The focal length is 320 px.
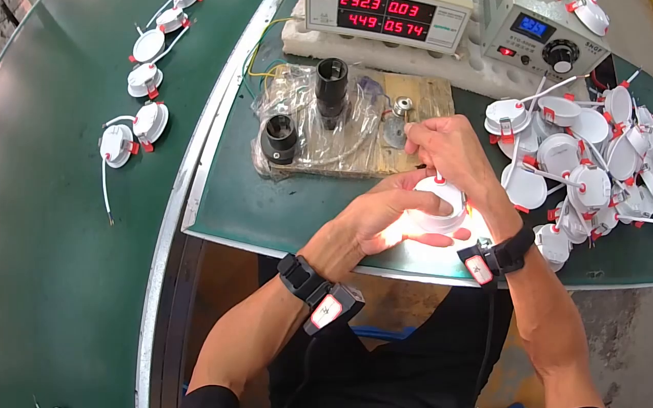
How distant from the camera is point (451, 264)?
1.250ft

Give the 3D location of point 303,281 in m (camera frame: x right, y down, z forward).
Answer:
(-0.025, 0.082, 0.326)

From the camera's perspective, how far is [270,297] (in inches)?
13.14

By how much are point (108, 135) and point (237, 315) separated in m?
0.376

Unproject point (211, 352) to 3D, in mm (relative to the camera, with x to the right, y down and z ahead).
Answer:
(-137, 171, 317)

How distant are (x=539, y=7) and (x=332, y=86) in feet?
1.038

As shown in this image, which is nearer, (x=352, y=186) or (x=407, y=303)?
(x=352, y=186)

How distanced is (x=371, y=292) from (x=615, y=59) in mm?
1103

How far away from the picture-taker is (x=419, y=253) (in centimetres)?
39.3

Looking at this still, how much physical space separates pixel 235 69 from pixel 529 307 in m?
0.535

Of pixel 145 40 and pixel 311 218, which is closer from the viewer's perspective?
pixel 311 218

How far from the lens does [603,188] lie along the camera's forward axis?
1.015ft

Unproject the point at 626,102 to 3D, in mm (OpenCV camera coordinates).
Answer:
(513, -164, 335)

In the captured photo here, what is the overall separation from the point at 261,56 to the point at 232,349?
435 millimetres

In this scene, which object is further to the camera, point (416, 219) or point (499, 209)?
point (416, 219)

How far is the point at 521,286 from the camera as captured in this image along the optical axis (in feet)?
0.956

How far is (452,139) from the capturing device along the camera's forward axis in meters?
0.323

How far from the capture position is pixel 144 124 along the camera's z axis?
441 mm

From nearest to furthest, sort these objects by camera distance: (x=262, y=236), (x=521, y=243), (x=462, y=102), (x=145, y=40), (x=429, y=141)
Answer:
(x=521, y=243), (x=429, y=141), (x=262, y=236), (x=462, y=102), (x=145, y=40)

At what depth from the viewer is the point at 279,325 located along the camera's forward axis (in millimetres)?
332

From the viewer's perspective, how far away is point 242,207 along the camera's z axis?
0.410 metres

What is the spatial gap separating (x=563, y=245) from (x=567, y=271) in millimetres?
68

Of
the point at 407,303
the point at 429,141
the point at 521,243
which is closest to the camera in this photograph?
the point at 521,243
